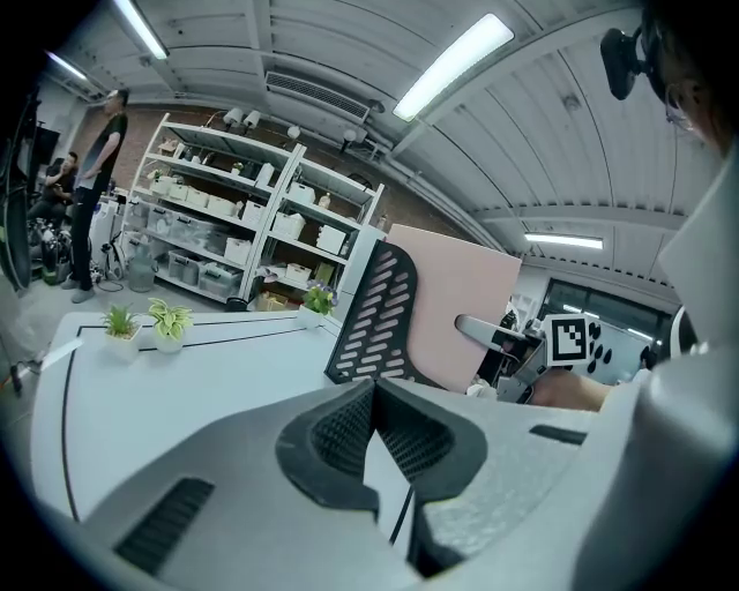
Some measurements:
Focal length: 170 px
Seen from the camera, the point at <283, 255> lies at a depth of 7 ft.
The distance separating the point at <422, 163> and the point at <386, 178> is roughly 2 ft.
Straight-line distance, the point at <395, 206> to the point at <479, 185>: 4 ft.
The point at <334, 252> and the point at <283, 255> sit about 3 ft from each other.
The range from the camera to the point at <334, 252> is 6 ft.
Relative to the camera, the point at <215, 266> sits at a depth of 5 ft.
The point at <395, 206> sits 8 ft from the camera.
